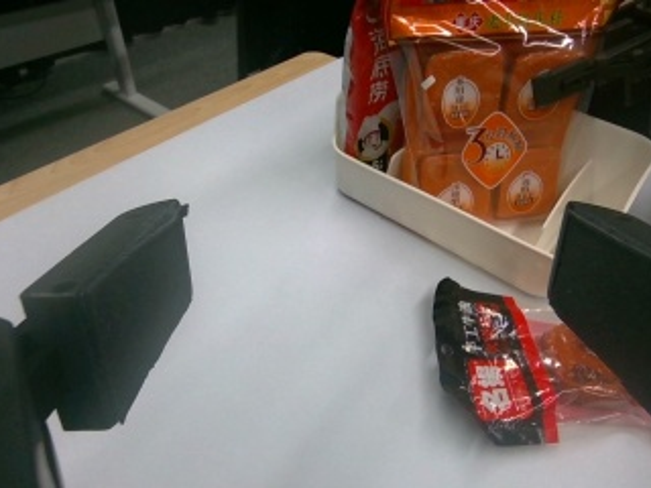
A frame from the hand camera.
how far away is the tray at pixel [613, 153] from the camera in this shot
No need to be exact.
358 millimeters
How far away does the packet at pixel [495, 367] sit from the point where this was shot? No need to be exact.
278 millimeters
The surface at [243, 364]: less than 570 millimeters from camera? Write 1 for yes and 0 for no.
1
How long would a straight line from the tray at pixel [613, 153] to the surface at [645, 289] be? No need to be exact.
352 millimeters
